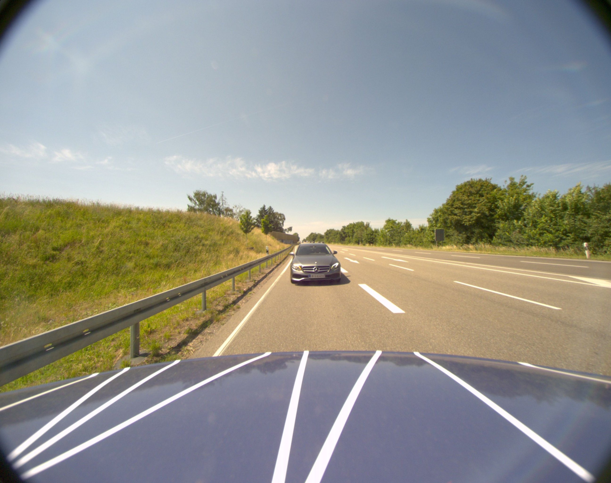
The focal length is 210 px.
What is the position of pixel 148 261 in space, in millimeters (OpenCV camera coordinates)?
(-12161, 1343, 16500)

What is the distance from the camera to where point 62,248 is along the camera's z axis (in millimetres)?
14689

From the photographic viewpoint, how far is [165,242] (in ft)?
61.8

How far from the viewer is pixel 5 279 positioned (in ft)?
38.4

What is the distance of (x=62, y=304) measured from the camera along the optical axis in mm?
10773

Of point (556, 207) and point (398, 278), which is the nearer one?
point (398, 278)

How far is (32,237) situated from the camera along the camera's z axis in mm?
14353

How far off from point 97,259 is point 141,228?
5.02m

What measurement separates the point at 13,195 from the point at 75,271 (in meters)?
10.4

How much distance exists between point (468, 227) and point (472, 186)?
559 centimetres

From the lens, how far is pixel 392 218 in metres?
51.6

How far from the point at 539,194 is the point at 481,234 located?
6.32 metres

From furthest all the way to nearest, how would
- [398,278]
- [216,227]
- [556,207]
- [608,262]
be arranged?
[216,227]
[556,207]
[608,262]
[398,278]

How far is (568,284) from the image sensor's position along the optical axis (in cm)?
744

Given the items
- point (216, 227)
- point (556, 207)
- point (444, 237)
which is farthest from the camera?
point (444, 237)

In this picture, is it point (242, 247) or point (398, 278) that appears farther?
point (242, 247)

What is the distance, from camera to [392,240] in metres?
49.8

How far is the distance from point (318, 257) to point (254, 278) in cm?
338

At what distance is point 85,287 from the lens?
1275 cm

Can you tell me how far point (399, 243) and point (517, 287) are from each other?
4155cm

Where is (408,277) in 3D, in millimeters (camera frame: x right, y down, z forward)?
(4513, 1483, 9520)

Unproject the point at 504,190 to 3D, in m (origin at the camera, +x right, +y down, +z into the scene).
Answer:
(22.25, -6.02, 24.10)
